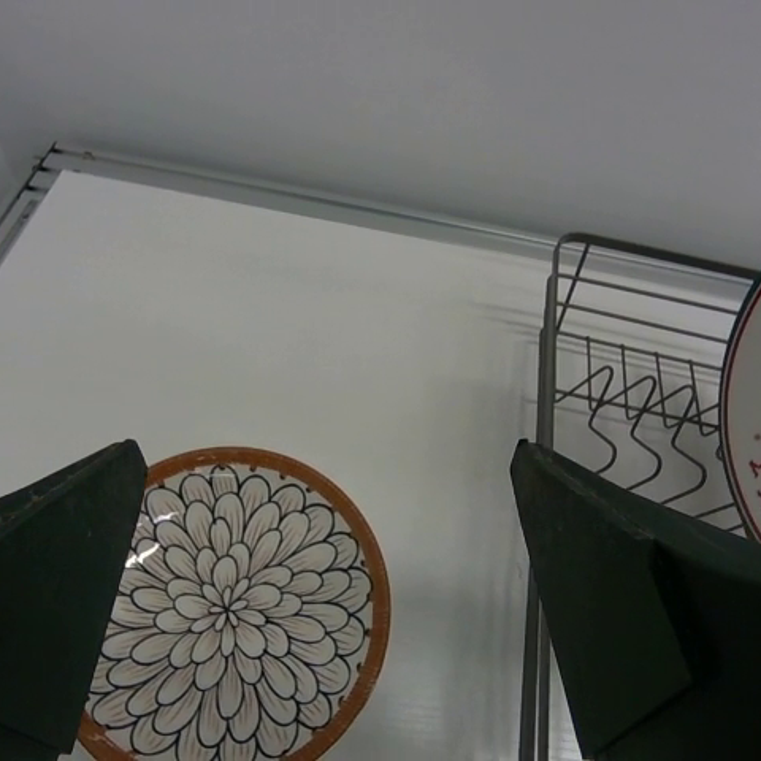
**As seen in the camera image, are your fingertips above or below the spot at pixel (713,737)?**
above

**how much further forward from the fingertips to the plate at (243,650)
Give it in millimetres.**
37

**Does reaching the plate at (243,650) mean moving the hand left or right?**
left

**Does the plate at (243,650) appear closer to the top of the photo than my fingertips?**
no

